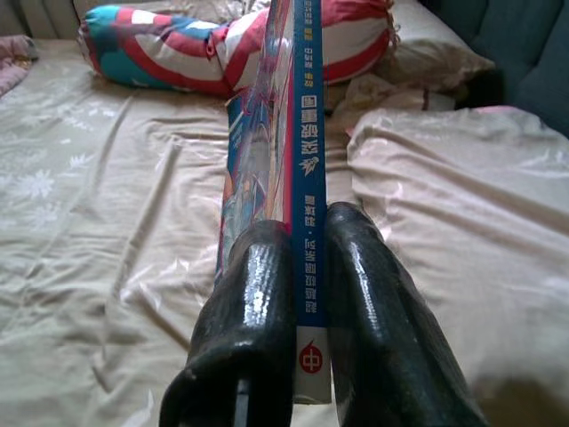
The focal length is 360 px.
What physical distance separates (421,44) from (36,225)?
3.023 ft

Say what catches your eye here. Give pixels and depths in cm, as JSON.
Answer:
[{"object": "book", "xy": [299, 179], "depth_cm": 9.2}]

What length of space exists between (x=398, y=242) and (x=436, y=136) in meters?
0.271

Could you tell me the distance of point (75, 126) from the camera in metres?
0.870

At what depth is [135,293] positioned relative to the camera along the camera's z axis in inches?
19.40

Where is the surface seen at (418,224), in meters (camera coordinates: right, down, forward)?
(0.191, 0.022, 0.490)

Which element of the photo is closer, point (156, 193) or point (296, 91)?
point (296, 91)

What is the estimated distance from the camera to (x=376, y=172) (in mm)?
616

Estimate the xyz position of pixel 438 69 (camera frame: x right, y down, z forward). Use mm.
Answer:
(393, -345, 870)

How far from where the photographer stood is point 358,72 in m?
0.834

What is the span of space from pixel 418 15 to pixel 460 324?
930 millimetres

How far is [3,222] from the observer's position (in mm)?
609

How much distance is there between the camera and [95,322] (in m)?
0.462

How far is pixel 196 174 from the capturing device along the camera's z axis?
0.735 m

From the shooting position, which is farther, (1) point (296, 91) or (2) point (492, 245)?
(2) point (492, 245)

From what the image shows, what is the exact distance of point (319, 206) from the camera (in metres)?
0.090

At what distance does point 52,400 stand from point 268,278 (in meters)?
0.460

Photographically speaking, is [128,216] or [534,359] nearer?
[534,359]
